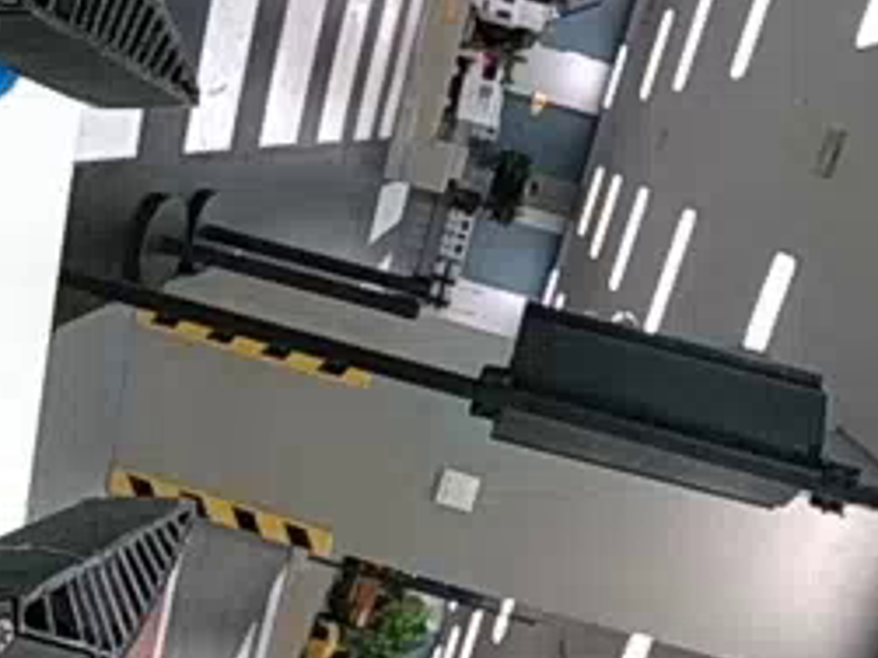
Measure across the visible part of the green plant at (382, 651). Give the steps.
True size ≈ 63.8 cm
Edge pixels: (350, 647), (409, 656)
Size in the image = √((409 − 350)² + (656 − 647)²) = 60 px
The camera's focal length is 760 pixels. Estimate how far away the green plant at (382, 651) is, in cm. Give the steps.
Distance = focal length × true size / size in the image = 760 × 63.8 / 60 = 808.1 cm
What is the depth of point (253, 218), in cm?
338.6
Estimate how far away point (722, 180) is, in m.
5.90
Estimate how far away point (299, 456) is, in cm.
249.0
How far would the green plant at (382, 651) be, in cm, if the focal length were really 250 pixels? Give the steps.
Distance = focal length × true size / size in the image = 250 × 63.8 / 60 = 265.8 cm
